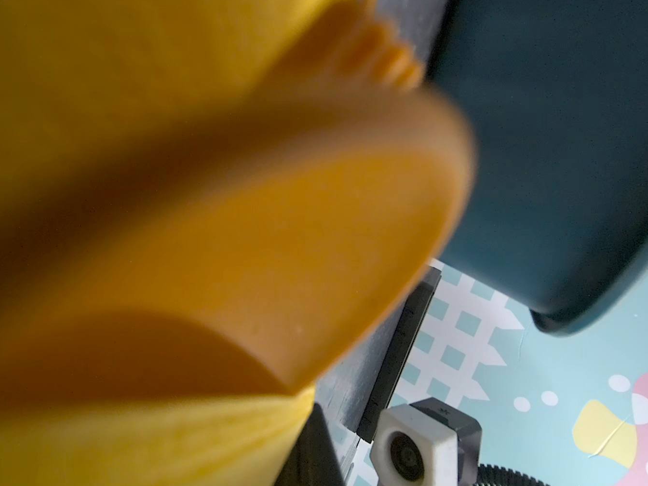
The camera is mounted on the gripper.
What's the 3D distance the point at <449, 298> to the point at <580, 73>?
1. 28 centimeters
2. 94 centimeters
3. 51 centimeters
4. 173 centimeters
Answer:
3.
How distant is the point at <641, 384> from the point at <496, 68>?
1. 145 centimeters
2. 58 centimeters
3. 91 centimeters
4. 230 centimeters
Answer:
2.
Is the point at <450, 317> located more distant from the camera compared to the point at <617, 248>?
1. No
2. Yes
Answer:
2.
what depth is the point at <496, 68> at
1. 3 centimeters
2. 5 centimeters
3. 1 centimeter
4. 9 centimeters
Answer:
4.
Report the depth value at the point at <580, 73>.
1. 8 centimeters
2. 12 centimeters
3. 5 centimeters
Answer:
1.
Quick one: the point at <449, 298> nearer the lens than the point at <453, 65>?
1. Yes
2. No
Answer:
2.
